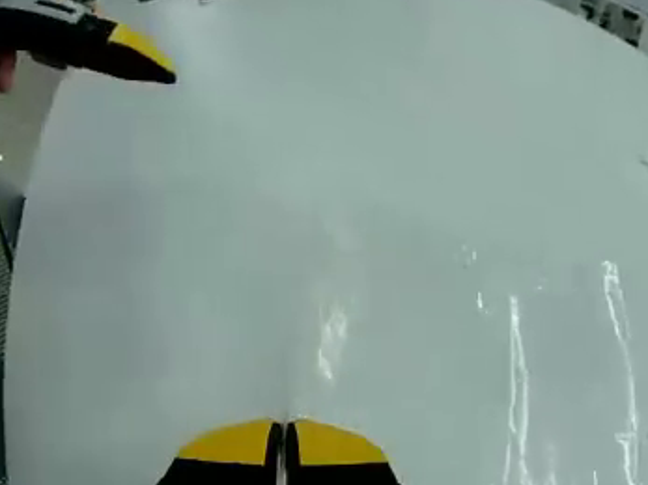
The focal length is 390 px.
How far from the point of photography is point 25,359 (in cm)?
17.6

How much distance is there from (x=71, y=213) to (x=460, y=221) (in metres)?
0.285

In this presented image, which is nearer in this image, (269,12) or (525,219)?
(525,219)

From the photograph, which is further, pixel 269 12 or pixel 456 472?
pixel 269 12

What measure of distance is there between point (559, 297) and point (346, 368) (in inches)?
5.63

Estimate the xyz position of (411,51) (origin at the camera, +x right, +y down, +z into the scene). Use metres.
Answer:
(0.123, -0.253, 0.478)

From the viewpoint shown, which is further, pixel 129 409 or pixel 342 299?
pixel 342 299

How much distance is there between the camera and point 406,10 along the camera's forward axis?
63.9cm

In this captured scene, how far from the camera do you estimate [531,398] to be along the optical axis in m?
0.175

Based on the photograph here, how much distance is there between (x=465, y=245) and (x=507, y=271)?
0.032m

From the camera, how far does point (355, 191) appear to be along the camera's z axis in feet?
0.914

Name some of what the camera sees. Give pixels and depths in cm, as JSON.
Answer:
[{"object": "bag", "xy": [557, 387], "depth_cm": 17.8}]

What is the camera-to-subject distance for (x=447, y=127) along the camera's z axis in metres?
0.342

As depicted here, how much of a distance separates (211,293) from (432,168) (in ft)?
0.623

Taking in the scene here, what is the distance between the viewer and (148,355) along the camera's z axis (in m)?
0.187

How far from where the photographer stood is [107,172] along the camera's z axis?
0.293m

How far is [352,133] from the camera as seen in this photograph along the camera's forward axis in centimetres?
33.0

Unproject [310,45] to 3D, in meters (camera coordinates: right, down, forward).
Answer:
(-0.012, -0.262, 0.482)
